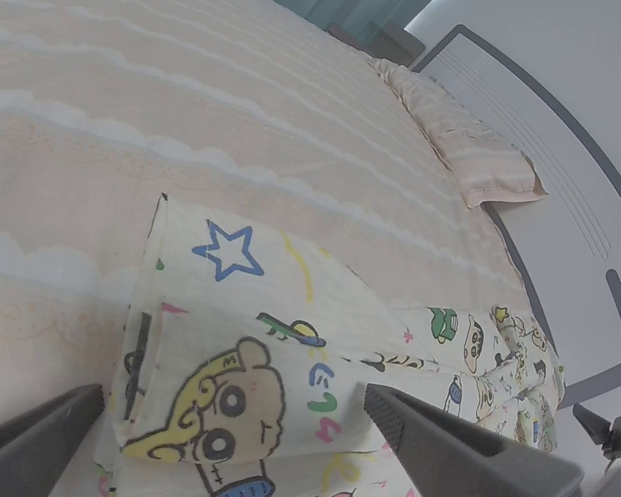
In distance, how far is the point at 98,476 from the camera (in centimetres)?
4.8

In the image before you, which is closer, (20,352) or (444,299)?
(20,352)

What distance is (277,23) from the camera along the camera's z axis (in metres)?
0.514

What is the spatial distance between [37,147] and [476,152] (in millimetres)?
881

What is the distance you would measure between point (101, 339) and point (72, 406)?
0.023 metres

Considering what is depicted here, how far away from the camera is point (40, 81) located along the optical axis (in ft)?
0.288

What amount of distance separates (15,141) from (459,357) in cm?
32.5

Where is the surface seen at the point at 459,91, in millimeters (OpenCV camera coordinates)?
(668, -651, 1086)

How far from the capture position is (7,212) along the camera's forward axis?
59 mm

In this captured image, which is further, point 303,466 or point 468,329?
point 468,329

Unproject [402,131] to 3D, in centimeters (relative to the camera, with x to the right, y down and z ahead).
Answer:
(20.1, -24.3, 57.6)

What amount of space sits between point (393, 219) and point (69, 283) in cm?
25.5

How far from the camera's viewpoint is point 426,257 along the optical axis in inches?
11.05

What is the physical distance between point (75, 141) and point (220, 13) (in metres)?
0.380

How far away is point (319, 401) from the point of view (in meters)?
0.086

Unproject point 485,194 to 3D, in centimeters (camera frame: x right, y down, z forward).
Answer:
(48.4, -14.6, 73.3)

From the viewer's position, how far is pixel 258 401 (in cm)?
7.2

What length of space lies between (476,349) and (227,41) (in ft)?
1.329

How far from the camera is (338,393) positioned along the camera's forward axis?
9.3 centimetres

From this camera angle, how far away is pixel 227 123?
0.170 meters

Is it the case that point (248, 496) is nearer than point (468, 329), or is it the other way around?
point (248, 496)

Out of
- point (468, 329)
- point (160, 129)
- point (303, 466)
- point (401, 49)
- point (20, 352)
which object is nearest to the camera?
point (20, 352)

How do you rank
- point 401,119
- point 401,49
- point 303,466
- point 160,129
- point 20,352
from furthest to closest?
point 401,49, point 401,119, point 160,129, point 303,466, point 20,352
